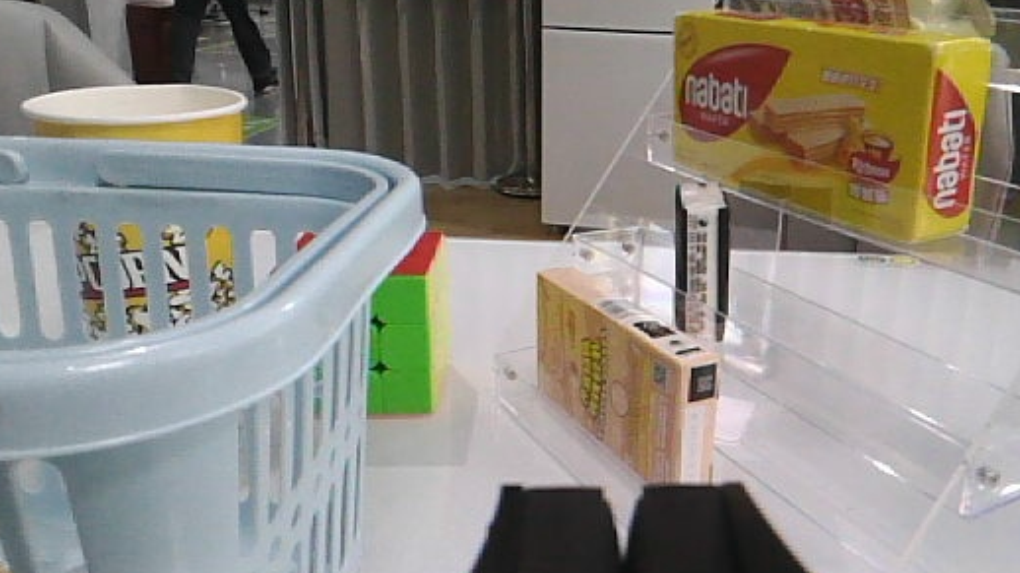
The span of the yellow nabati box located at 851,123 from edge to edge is 4 in.
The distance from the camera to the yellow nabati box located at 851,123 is 18 in.
